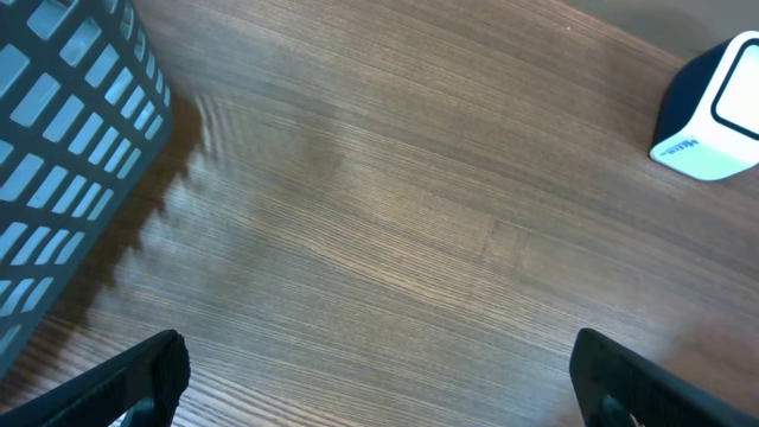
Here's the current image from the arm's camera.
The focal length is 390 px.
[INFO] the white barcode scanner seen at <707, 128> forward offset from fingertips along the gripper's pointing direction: 30.0 centimeters
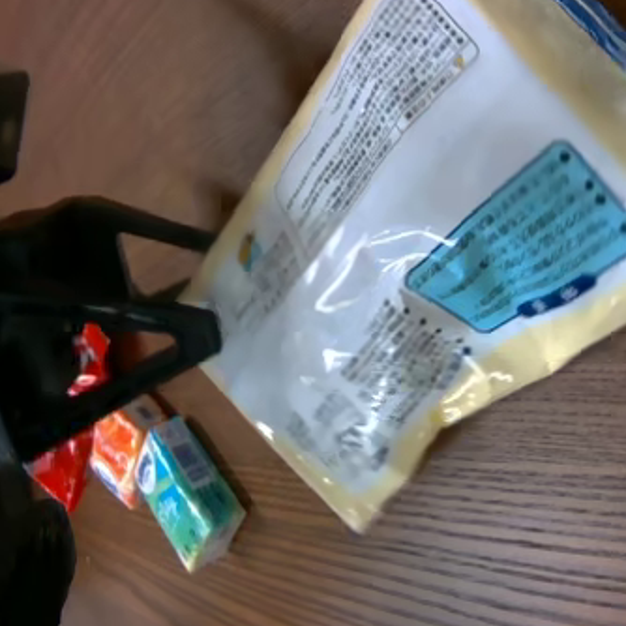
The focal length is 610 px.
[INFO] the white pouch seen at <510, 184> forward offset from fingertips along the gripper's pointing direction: 8.4 centimeters
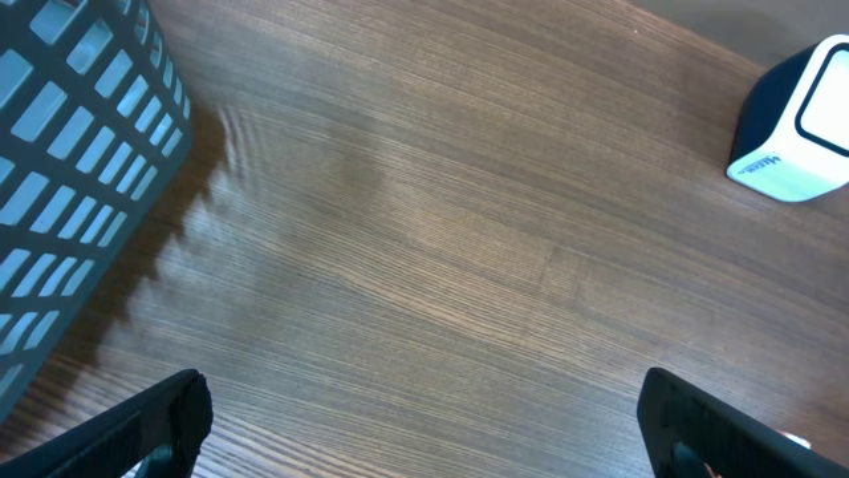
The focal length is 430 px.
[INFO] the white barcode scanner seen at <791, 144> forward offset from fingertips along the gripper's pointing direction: 30.0 centimeters
